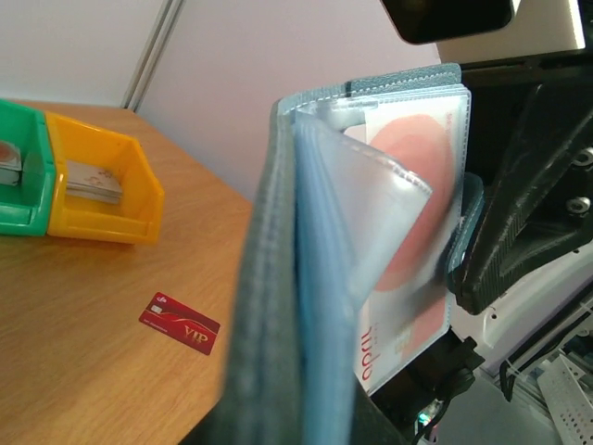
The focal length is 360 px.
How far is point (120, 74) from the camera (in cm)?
78.3
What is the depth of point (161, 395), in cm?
32.8
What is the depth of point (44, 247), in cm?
38.7
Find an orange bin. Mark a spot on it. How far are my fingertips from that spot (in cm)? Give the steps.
Where the fingertips would meet: at (296, 348), depth ≈ 9.5 cm
Orange bin: at (131, 222), depth ≈ 42.9 cm
Forward = object depth − fingertip depth = 42.9 − 9.5 = 33.4 cm
Right of the fingertips ≈ -19.4 cm
Down from the fingertips ≈ -3.1 cm
Distance = √(forward² + right² + down²) = √(33.4² + (-19.4)² + (-3.1)²) = 38.7 cm
